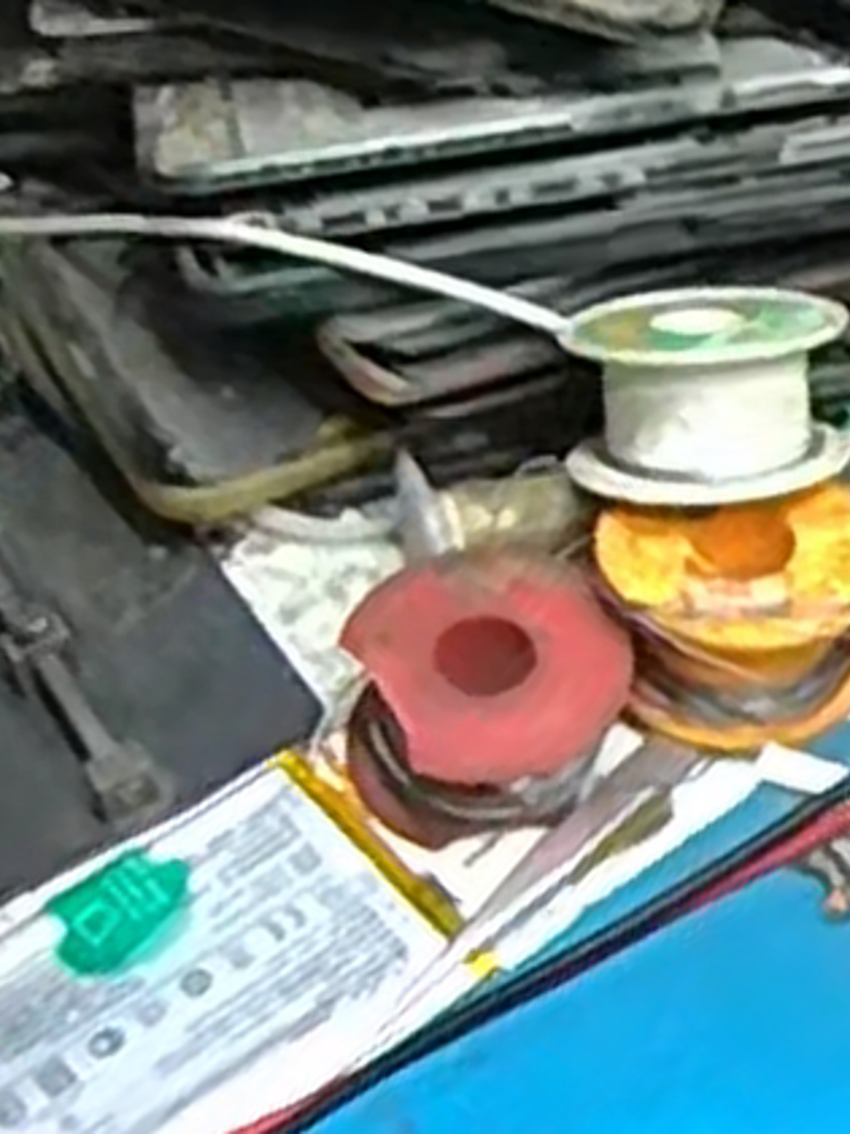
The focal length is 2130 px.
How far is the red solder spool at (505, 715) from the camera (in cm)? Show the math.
Opposite edges: (482, 546), (482, 834)
True span ≈ 5.3 cm
Apparent span = 834 - 546 = 288 px
Distance = focal length · true span / apparent span = 2130 · 5.3 / 288 = 39.2 cm
